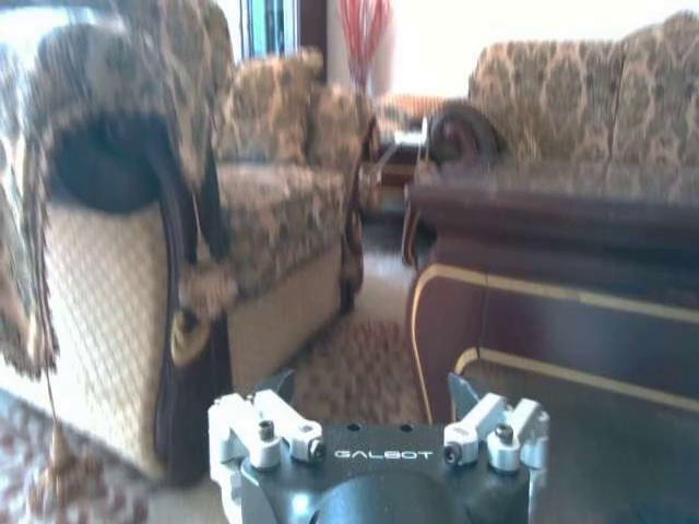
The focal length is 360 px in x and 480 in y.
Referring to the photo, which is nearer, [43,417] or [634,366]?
[634,366]

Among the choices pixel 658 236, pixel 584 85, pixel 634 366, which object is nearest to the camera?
pixel 658 236

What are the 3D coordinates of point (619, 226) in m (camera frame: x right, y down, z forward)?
(0.331, -0.035, 0.430)

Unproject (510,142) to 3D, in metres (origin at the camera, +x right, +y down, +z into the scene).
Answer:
(0.735, -0.422, 1.623)

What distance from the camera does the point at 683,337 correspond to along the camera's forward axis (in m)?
0.456

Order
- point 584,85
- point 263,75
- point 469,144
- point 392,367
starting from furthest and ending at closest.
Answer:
point 584,85 → point 469,144 → point 263,75 → point 392,367

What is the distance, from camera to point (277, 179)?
971 millimetres

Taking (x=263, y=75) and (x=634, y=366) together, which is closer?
(x=634, y=366)

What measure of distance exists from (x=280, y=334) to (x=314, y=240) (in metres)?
0.221

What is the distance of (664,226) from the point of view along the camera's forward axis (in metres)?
0.411

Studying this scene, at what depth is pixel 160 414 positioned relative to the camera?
0.674 m

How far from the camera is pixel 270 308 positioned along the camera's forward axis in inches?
36.31

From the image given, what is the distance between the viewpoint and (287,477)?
0.434 feet

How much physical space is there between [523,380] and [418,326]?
176 millimetres

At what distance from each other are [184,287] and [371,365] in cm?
64.8

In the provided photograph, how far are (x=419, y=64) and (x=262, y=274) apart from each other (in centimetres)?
206.8

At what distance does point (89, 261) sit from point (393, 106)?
178.2cm

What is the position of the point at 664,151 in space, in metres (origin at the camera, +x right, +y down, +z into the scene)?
(1.554, -0.419, 1.729)

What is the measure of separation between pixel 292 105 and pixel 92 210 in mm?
742

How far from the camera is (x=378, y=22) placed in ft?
8.100

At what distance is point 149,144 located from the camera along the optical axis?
57.3cm

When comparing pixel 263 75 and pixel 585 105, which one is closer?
pixel 263 75

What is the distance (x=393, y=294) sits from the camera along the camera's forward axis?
5.199 feet
